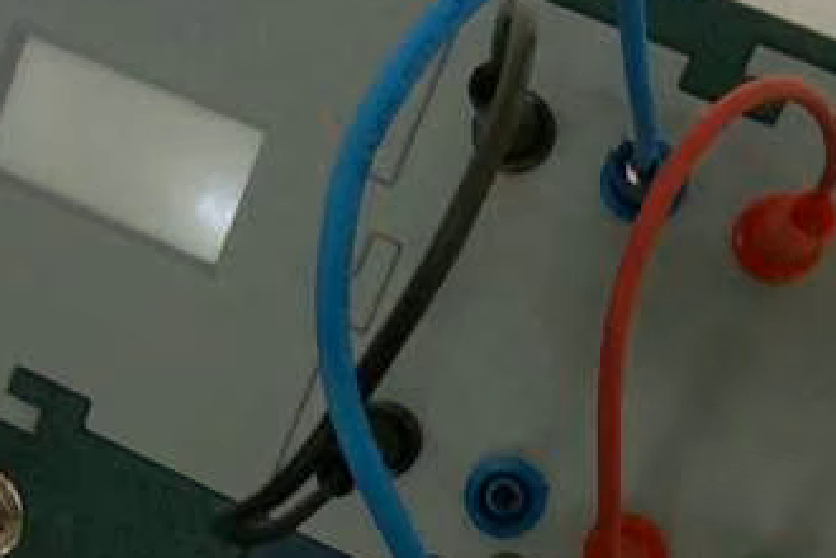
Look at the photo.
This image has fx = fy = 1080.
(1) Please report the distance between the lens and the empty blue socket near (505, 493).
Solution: 18.4 centimeters or so.
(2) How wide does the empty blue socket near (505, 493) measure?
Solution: I'd say 1.4 centimeters.
